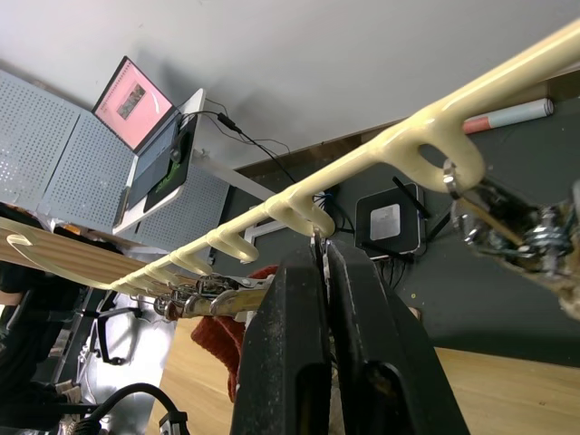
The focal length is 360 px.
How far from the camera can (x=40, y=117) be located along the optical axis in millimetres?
1380

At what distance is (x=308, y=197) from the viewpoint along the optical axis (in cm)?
9.9

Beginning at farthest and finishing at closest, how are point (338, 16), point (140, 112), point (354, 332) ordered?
1. point (140, 112)
2. point (338, 16)
3. point (354, 332)

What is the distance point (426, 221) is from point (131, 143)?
108.3 centimetres

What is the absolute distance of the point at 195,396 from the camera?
1.735ft

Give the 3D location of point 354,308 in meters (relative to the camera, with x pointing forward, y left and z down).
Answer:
(0.067, -0.012, 0.018)

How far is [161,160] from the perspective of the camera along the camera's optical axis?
114.0 centimetres

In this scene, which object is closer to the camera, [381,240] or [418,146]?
[418,146]

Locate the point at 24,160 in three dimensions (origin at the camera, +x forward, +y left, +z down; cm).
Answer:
(135.7, 102.8, -21.2)

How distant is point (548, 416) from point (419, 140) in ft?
0.899

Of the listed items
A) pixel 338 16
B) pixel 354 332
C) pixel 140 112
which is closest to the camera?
pixel 354 332

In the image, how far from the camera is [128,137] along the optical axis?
1.327 meters

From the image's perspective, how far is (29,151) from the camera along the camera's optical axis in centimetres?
136.4

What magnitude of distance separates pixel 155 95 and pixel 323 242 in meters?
1.234

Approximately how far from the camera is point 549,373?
0.252 m

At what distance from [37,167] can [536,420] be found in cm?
166.3

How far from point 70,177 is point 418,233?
4.469 ft

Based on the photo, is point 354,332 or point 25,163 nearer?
point 354,332

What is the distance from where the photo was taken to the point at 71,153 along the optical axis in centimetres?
144.9

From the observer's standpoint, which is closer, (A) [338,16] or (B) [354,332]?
(B) [354,332]

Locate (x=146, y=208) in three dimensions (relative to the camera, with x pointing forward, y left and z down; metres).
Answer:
(1.125, 0.458, -0.021)

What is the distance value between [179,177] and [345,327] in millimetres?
1002

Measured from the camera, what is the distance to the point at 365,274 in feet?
0.250
